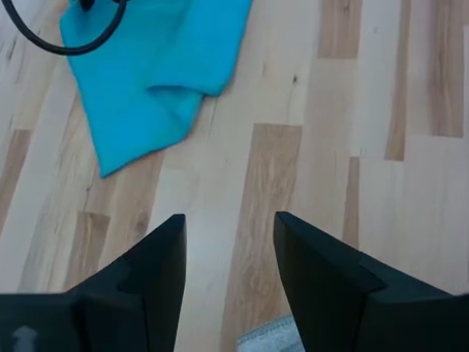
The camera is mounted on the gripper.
Measured from the camera, the turquoise towel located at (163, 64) is 0.372 m away.
The off-center distance of the turquoise towel from the gripper centerline is 0.049 m left.
Seen from the wrist camera, the turquoise towel sits off the gripper axis vertically, at 0.038 m up.
